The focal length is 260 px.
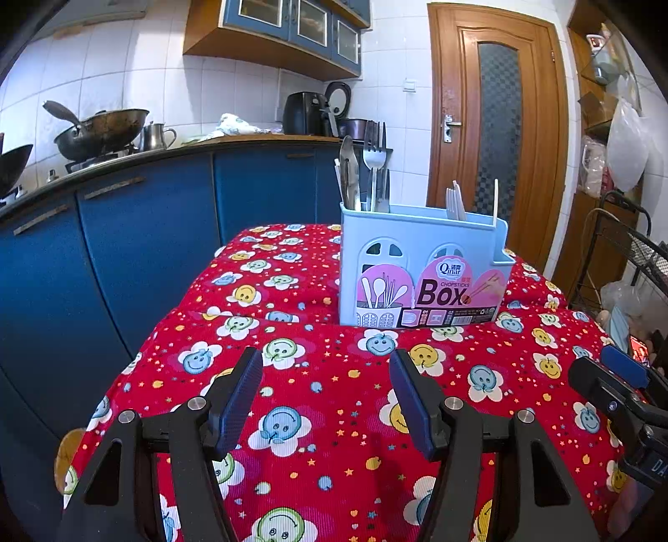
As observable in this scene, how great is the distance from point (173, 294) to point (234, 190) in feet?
1.126

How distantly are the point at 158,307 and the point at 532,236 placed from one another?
181.0 centimetres

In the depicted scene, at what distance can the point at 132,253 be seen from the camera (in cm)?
47.9

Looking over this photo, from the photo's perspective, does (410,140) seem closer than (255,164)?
No

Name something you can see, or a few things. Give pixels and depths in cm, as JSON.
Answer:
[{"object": "red smiley-flower cloth", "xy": [334, 400], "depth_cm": 16.9}, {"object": "wooden door", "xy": [497, 125], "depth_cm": 101.8}]

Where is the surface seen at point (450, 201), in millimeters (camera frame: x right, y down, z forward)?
(126, -87, 235)

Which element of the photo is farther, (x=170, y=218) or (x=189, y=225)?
(x=189, y=225)

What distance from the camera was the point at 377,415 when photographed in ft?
0.520

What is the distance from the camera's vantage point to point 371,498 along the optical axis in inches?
4.17

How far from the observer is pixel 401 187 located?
1542mm

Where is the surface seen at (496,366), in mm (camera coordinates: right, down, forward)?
(147, 71, 184)

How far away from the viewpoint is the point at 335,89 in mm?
1259

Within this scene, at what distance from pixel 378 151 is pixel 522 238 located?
1.488 meters

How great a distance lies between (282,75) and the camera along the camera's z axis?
3.732ft

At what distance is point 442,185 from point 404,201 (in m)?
0.290

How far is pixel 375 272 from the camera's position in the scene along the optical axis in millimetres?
219

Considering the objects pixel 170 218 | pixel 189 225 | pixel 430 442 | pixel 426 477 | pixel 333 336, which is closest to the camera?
pixel 430 442

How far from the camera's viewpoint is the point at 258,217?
0.796 metres
